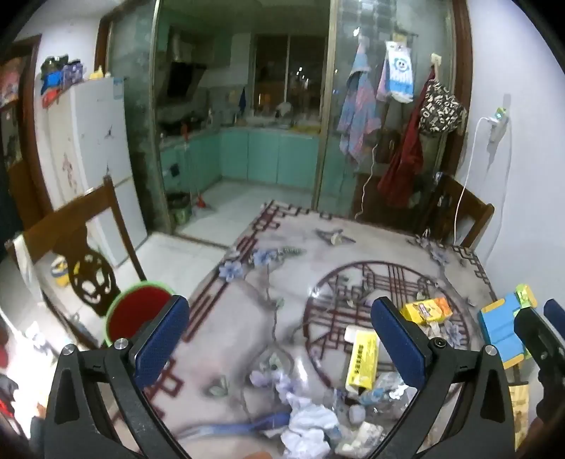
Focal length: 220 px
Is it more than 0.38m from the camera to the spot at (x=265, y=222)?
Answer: Yep
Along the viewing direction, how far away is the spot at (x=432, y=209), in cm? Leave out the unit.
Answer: 95.3
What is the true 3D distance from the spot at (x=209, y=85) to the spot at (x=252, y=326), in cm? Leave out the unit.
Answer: 351.1
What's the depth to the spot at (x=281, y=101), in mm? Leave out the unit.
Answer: 2729
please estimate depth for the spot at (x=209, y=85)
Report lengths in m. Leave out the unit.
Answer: 2.687
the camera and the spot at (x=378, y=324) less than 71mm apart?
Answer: Nope
